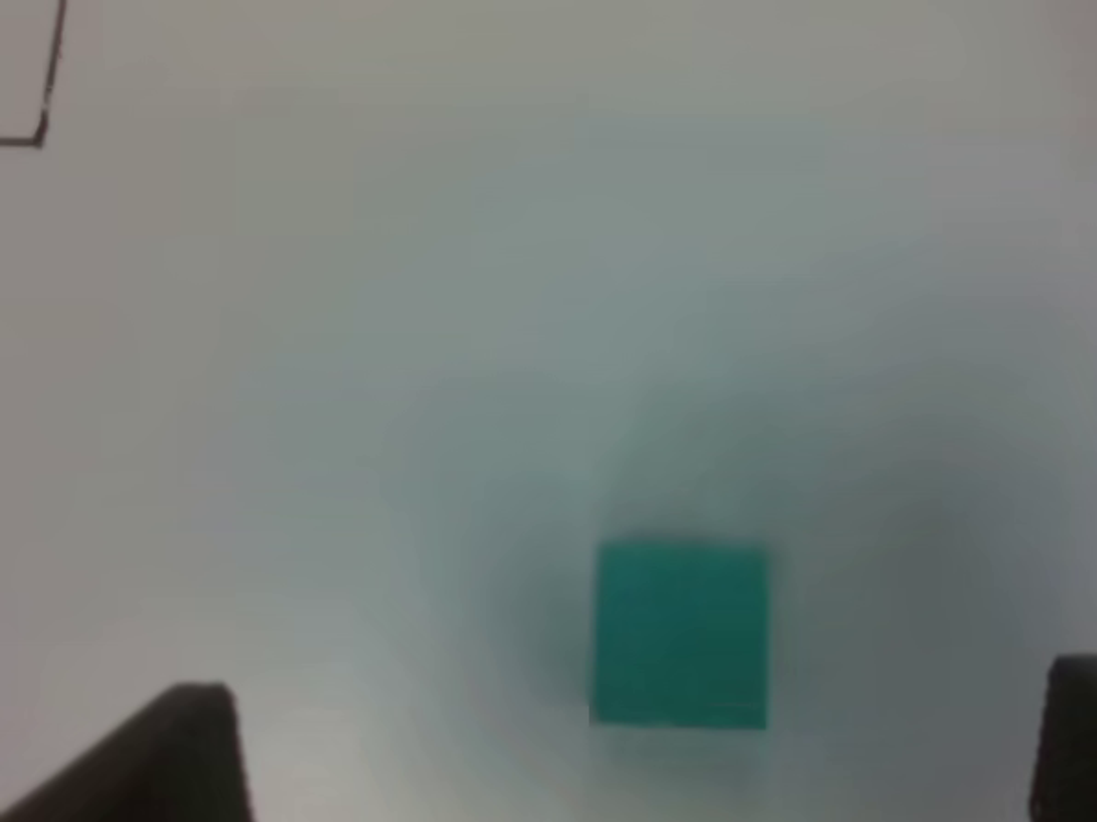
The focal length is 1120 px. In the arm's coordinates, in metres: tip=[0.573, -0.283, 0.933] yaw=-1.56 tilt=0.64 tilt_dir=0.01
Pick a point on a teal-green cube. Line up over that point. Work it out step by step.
Teal-green cube: at (681, 635)
Where the gripper would land: (583, 718)
Error right in the image ~ 0.022 m
Error up in the image ~ 0.018 m
Image right, in the arm's axes = (cos(yaw), sin(yaw)) = (cos(-1.56), sin(-1.56)) = (0.011, -1.000)
Image up, in the arm's axes = (-sin(yaw), cos(yaw)) = (1.000, 0.011)
Move = error right * image right + error up * image up = 0.022 * (0.011, -1.000) + 0.018 * (1.000, 0.011) = (0.018, -0.022) m
Goal = tip + move = (0.573, -0.283) + (0.018, -0.022) = (0.591, -0.305) m
Length of the move = sqrt(0.018**2 + (-0.022)**2) = 0.028 m
Already lined up (within 0.02 m)? 0.028 >= 0.02, so no
